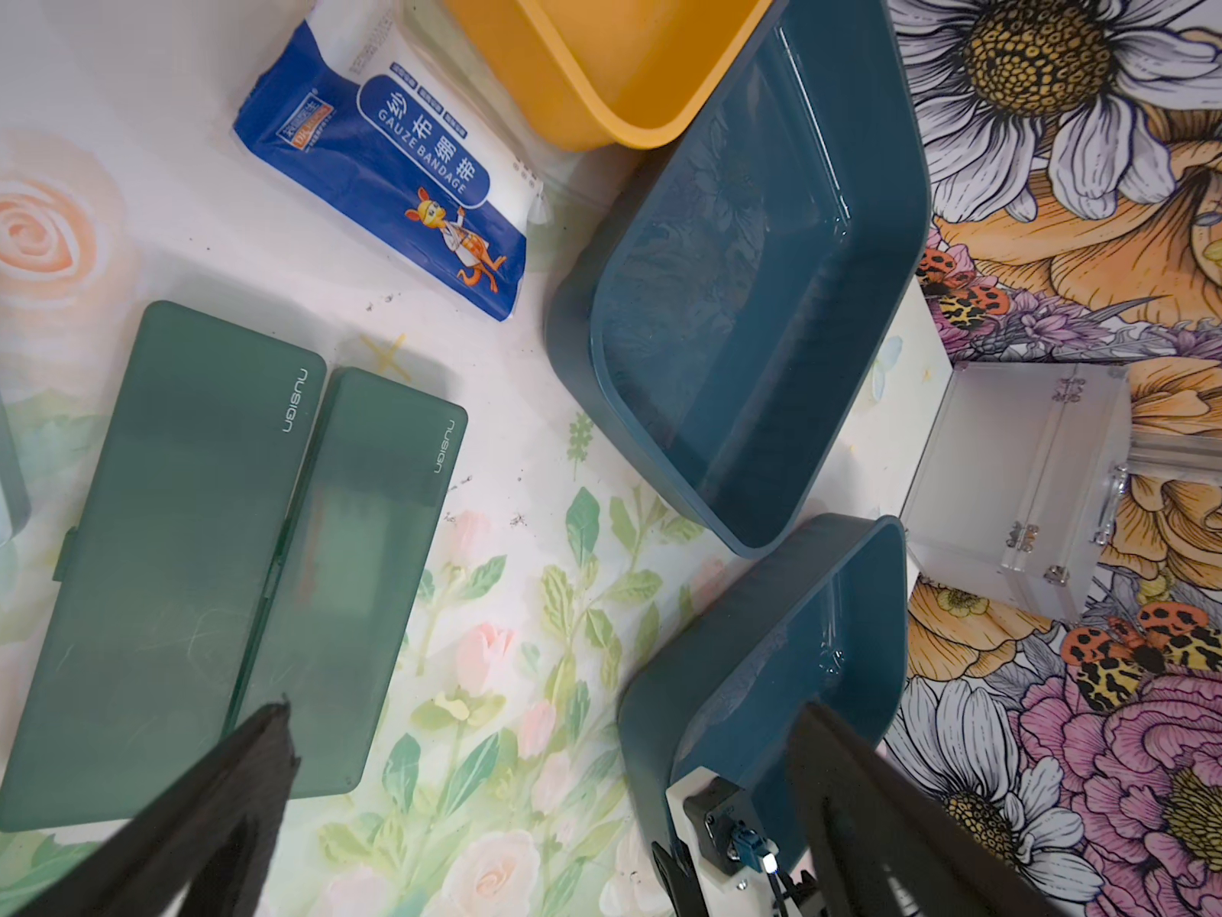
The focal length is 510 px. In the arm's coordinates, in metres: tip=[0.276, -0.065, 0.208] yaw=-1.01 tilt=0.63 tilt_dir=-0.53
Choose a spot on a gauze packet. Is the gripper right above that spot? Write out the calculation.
Gauze packet: at (386, 160)
Spot straight below the gripper: (340, 496)
Error right in the image ~ 0.029 m
Error up in the image ~ 0.140 m
Image right, in the arm's axes = (cos(yaw), sin(yaw)) = (cos(-1.01), sin(-1.01)) = (0.532, -0.847)
Image up, in the arm's axes = (-sin(yaw), cos(yaw)) = (0.847, 0.532)
Move = error right * image right + error up * image up = 0.029 * (0.532, -0.847) + 0.140 * (0.847, 0.532) = (0.134, 0.050) m
Goal = tip + move = (0.276, -0.065) + (0.134, 0.050) = (0.410, -0.015) m
Distance to move = sqrt(0.134**2 + 0.050**2) = 0.143 m
Lined up (within 0.02 m)? 0.143 >= 0.02, so no
